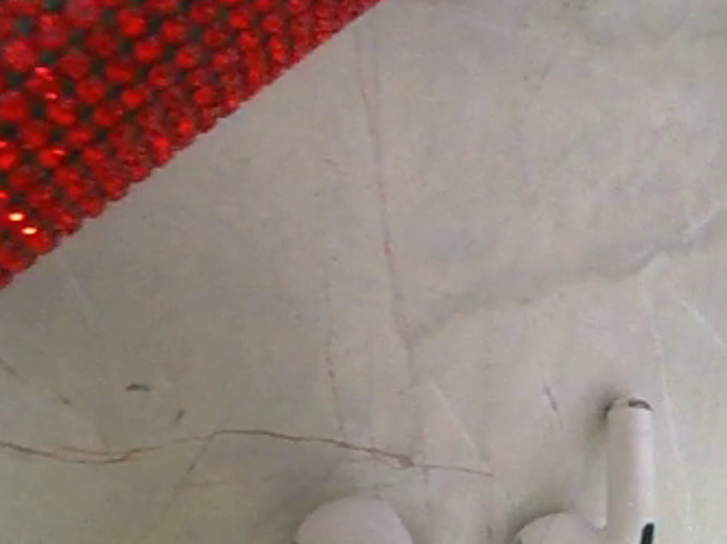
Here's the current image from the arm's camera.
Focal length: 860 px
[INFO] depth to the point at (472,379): 114 mm.
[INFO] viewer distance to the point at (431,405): 112 mm.
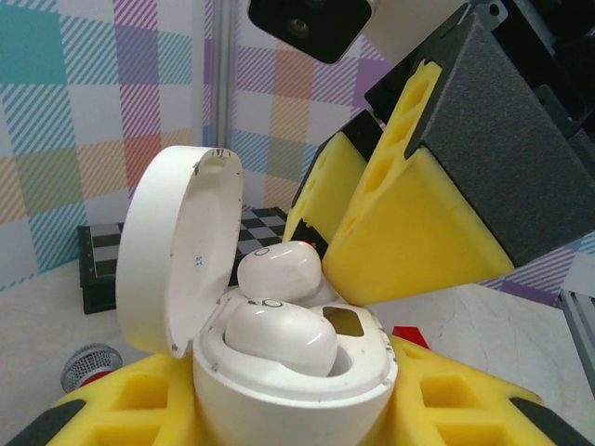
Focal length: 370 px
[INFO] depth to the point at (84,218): 591 mm.
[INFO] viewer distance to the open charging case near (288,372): 58 mm.
